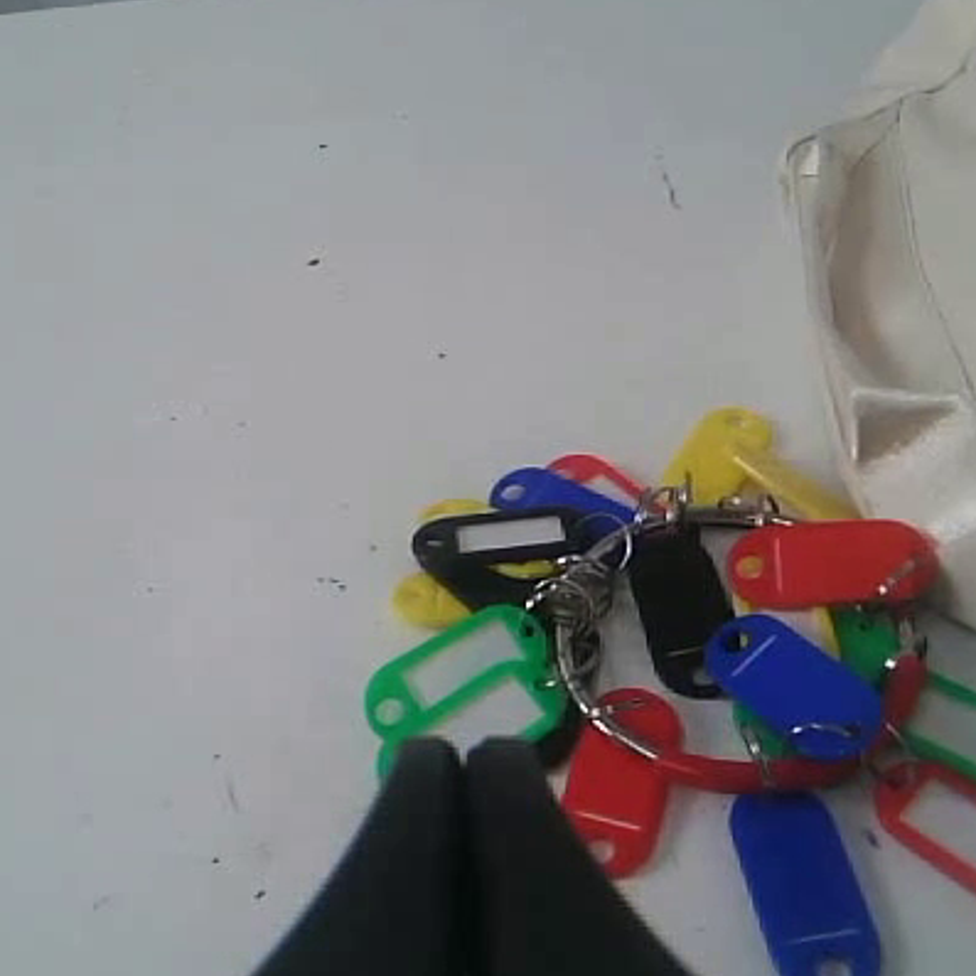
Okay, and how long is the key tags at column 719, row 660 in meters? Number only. 0.044
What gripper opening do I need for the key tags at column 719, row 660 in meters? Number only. 0.022
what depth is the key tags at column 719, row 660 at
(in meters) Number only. 0.284
